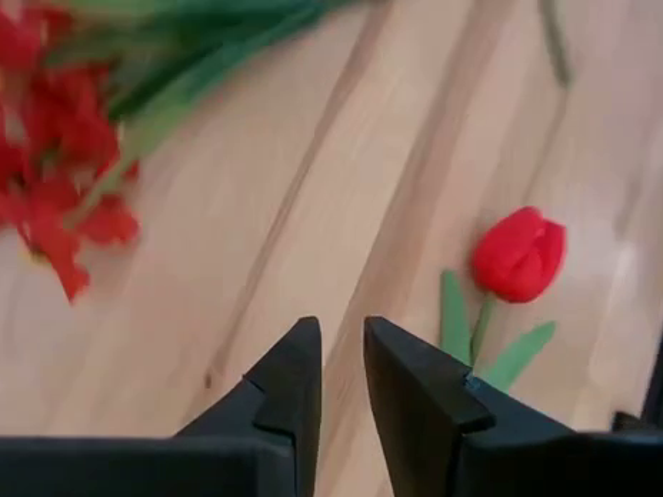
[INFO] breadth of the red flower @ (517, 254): 1.4 in
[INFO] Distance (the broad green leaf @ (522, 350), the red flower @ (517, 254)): 2.3 in
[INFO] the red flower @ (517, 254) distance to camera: 8.3 in
